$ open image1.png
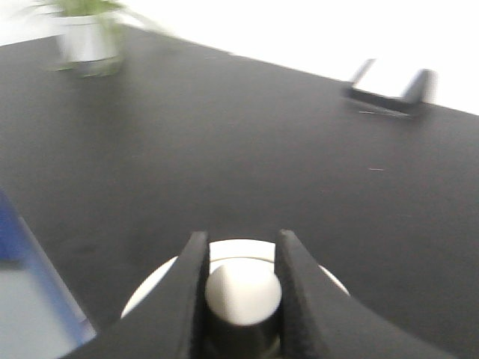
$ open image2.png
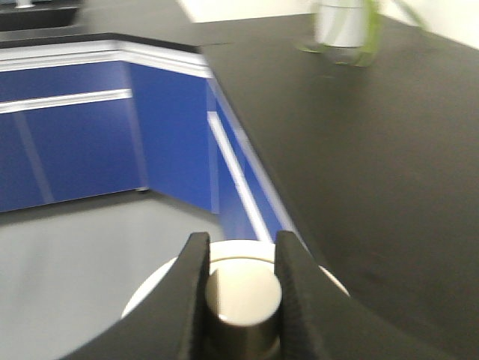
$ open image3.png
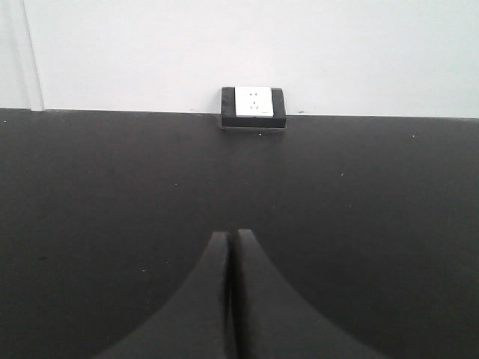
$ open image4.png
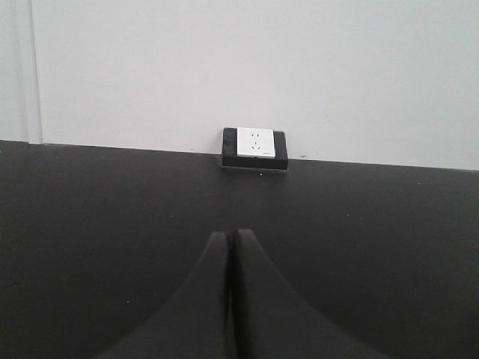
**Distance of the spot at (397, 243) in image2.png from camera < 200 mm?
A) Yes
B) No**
B

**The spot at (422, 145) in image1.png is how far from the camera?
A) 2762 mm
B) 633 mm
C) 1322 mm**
B

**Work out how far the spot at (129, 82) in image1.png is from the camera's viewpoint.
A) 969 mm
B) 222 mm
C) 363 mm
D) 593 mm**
A

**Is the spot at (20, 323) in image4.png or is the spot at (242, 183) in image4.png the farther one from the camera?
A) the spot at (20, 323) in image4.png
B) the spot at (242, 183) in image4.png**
B

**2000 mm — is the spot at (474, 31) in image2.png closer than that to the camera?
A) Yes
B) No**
A

